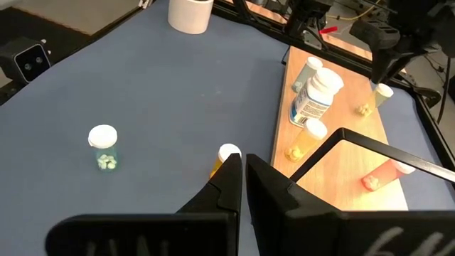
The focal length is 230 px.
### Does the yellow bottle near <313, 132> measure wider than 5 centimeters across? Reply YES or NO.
NO

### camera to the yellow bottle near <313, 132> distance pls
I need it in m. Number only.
0.26

